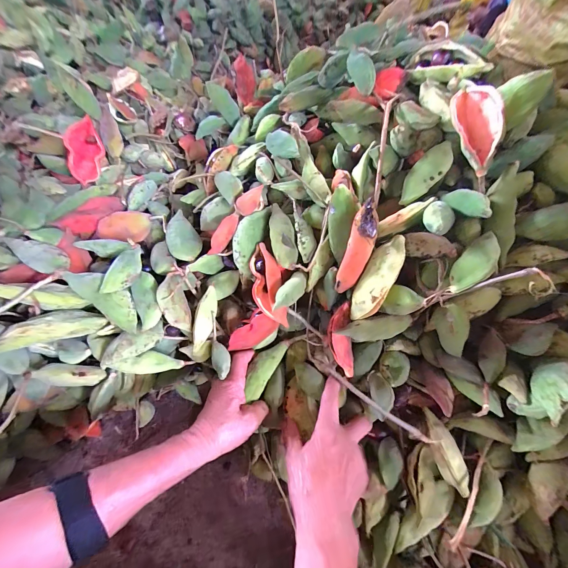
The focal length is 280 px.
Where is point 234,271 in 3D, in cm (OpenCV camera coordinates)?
(-7.4, -1.9, 42.9)

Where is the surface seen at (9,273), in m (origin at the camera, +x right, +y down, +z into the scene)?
(-0.384, -0.014, 0.397)

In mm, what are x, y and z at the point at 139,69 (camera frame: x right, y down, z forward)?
(-349, -517, 684)

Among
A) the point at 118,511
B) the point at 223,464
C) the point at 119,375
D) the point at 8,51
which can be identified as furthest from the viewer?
the point at 8,51

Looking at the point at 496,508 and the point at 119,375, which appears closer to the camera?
the point at 496,508

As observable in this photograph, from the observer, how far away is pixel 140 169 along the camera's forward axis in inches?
21.56

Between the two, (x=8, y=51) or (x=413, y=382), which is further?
(x=8, y=51)

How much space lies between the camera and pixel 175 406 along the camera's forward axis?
1.709ft

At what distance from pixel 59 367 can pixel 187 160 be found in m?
0.40

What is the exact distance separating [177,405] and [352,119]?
1.812 feet

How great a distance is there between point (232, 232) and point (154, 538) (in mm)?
444

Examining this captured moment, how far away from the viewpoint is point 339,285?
1.098 feet

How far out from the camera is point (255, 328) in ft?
1.25

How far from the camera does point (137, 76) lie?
65.3 centimetres

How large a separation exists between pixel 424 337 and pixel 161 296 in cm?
35.2

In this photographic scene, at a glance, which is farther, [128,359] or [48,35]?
[48,35]

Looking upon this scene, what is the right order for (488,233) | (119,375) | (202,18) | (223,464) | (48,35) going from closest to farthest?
1. (488,233)
2. (119,375)
3. (223,464)
4. (48,35)
5. (202,18)

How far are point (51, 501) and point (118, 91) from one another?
0.71 m

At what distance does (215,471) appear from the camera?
45.4 cm

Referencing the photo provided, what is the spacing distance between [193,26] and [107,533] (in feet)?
3.99

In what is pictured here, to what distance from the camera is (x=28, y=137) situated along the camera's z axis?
0.49m

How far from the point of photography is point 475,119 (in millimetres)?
300

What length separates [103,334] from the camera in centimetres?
39.6
